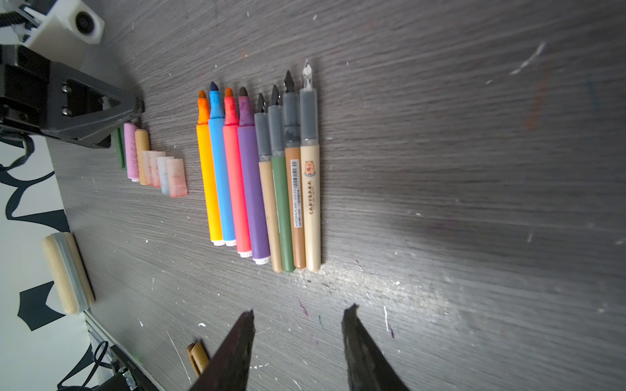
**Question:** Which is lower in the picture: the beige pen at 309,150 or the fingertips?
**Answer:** the fingertips

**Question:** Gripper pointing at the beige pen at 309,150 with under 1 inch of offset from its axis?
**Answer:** no

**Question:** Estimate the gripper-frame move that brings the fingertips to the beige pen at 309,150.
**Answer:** right by 7 mm, up by 52 mm and forward by 68 mm

